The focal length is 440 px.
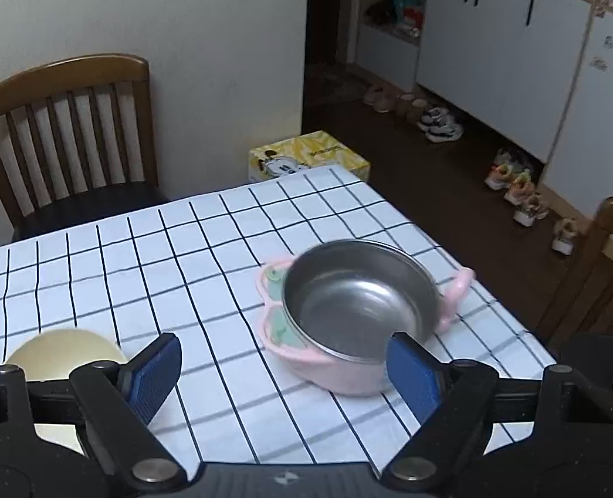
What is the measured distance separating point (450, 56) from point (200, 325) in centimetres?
221.9

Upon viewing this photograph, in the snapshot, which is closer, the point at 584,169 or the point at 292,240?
the point at 292,240

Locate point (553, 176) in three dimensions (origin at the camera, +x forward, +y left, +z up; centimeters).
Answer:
(178.4, -114.6, 32.2)

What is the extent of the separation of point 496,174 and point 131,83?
1619 mm

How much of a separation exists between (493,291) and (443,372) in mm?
1505

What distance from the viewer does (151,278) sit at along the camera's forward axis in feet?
1.377

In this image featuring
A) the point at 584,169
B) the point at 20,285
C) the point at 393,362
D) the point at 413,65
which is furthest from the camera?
the point at 413,65

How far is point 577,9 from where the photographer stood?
136.2 centimetres

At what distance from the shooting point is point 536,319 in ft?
4.516

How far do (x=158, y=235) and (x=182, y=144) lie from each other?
758mm

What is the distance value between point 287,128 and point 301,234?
88.9cm

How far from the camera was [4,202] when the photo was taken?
895 mm

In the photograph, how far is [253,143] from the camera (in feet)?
4.160

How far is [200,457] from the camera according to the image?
0.293m

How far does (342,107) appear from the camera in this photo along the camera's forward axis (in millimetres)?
2475

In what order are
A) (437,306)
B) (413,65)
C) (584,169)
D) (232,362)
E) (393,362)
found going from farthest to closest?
(413,65), (584,169), (232,362), (437,306), (393,362)

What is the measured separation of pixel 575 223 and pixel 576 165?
0.255 metres

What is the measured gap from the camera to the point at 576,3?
1.356 m

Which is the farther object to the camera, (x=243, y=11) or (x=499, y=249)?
(x=499, y=249)

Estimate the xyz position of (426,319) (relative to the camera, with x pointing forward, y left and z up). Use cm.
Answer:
(32.7, -9.3, -5.4)

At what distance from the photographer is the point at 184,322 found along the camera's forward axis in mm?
384

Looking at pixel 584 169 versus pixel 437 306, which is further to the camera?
pixel 584 169

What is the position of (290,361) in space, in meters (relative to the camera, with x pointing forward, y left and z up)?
(0.295, 0.010, -0.077)
